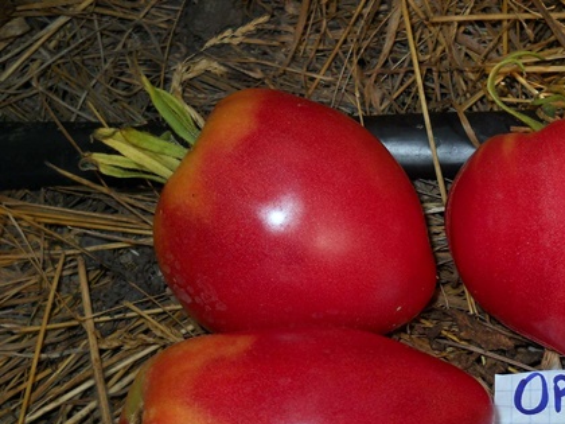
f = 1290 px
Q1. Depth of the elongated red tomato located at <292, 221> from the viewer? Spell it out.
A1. thirty-four centimetres

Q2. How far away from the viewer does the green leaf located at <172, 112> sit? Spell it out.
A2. thirty-six centimetres

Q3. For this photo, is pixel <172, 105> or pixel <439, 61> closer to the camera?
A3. pixel <172, 105>

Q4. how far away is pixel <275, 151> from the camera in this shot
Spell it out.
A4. thirty-four centimetres

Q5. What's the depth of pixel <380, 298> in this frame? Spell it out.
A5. thirty-five centimetres

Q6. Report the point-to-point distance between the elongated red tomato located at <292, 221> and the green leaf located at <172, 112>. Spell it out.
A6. five centimetres

